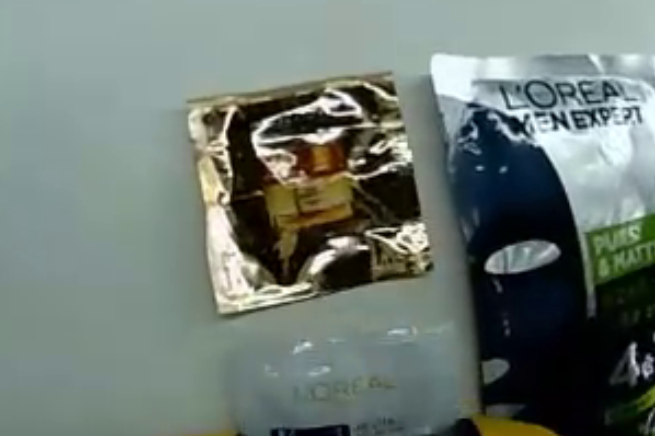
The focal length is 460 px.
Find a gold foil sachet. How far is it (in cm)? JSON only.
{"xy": [305, 165], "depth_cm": 13.4}
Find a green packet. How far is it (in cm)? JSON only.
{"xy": [572, 165], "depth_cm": 13.9}
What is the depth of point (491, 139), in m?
0.14
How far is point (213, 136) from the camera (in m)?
0.13
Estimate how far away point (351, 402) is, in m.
0.12
